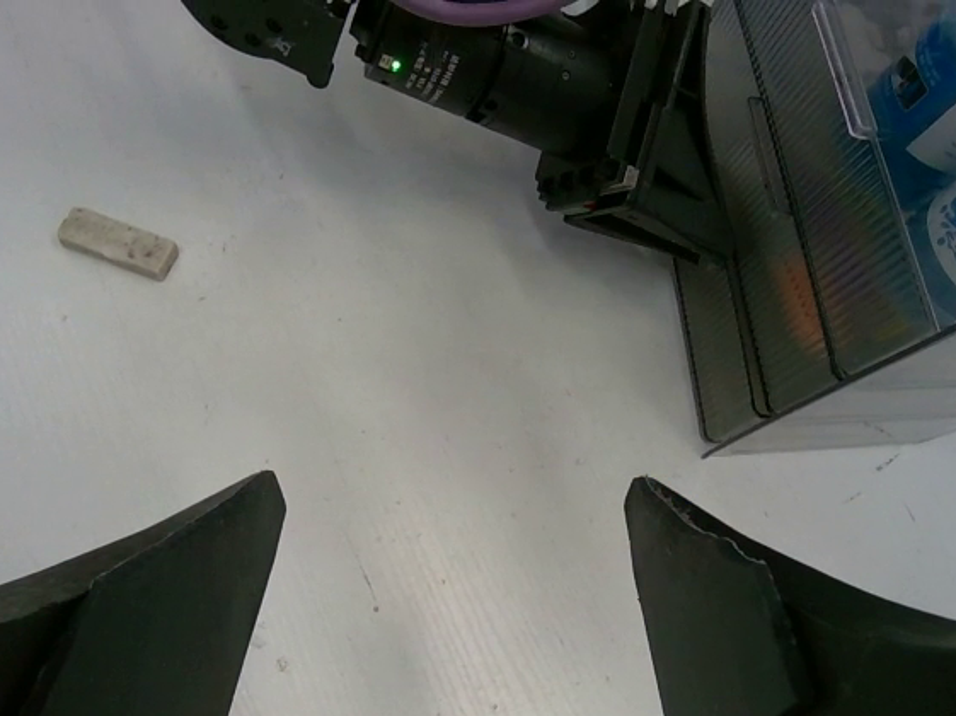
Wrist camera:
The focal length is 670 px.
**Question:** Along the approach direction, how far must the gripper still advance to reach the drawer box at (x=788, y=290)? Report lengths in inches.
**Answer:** 6.2

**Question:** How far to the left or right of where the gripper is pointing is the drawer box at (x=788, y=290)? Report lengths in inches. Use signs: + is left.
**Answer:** -5.7

